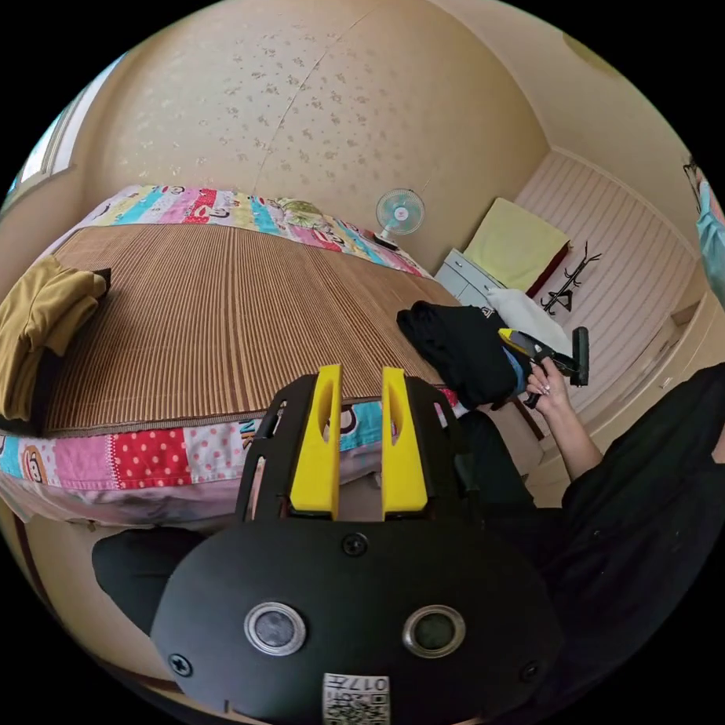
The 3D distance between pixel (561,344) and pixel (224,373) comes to 1.07 meters.
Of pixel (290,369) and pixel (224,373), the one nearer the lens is pixel (224,373).
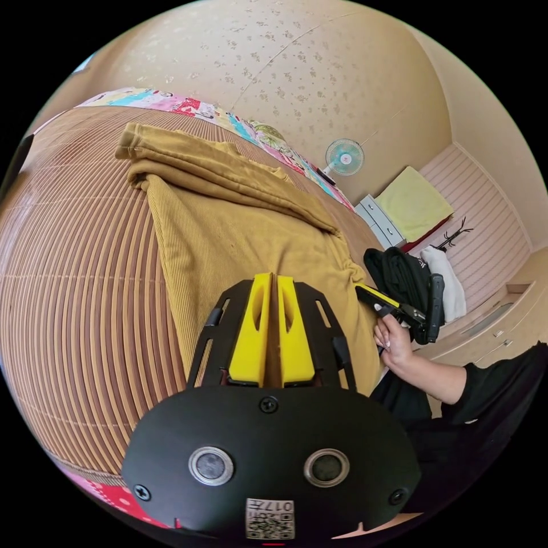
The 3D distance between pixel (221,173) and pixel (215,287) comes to 0.18 meters.
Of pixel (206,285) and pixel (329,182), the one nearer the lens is pixel (206,285).
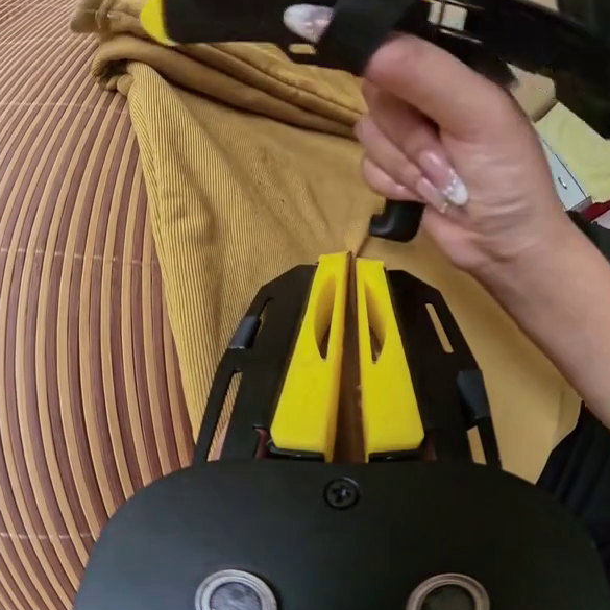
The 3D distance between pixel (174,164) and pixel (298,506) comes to 0.15 meters.
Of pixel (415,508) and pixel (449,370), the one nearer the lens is pixel (415,508).
